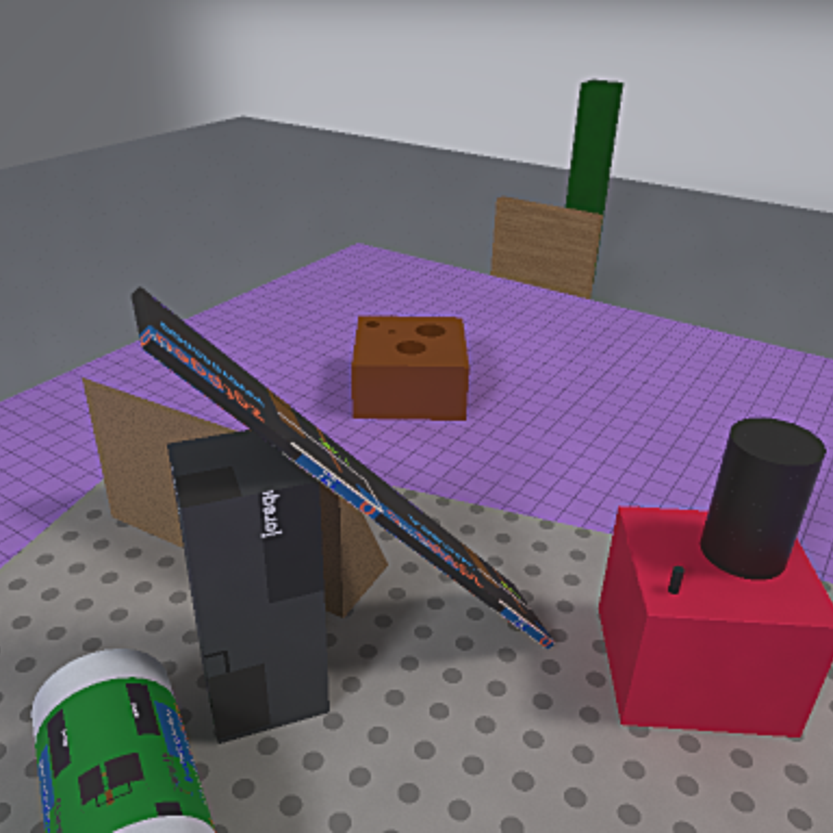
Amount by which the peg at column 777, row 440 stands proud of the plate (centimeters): 5 cm
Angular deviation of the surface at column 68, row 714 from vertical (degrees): 64 deg
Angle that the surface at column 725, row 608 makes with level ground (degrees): 1 deg
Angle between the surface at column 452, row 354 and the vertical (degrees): 89 deg
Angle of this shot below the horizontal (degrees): 31 deg
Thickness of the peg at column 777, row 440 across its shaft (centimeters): 3 cm
